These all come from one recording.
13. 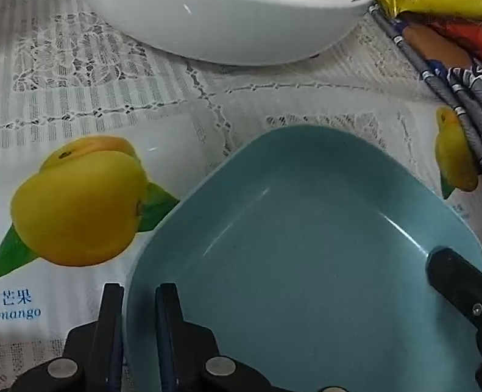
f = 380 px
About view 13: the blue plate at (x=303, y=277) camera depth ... 154 millimetres
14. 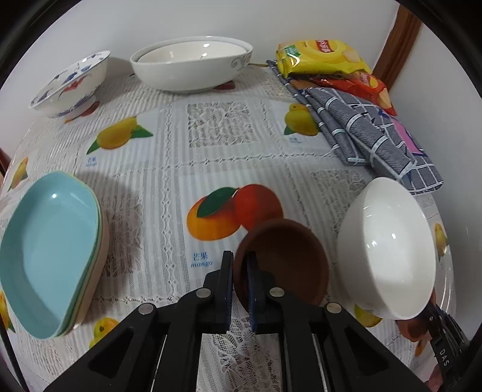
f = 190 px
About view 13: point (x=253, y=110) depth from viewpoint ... 194 millimetres
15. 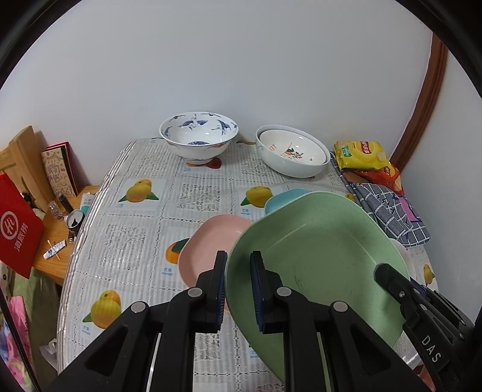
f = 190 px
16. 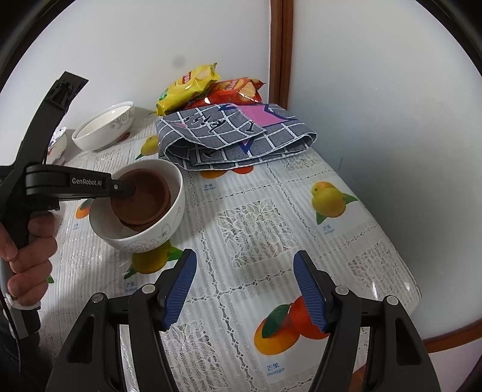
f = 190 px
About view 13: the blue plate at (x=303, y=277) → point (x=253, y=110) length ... 89 millimetres
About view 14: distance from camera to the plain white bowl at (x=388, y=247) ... 132 millimetres
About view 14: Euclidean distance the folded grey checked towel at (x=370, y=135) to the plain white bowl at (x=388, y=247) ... 122 millimetres
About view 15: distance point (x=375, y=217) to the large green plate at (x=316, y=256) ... 339 millimetres
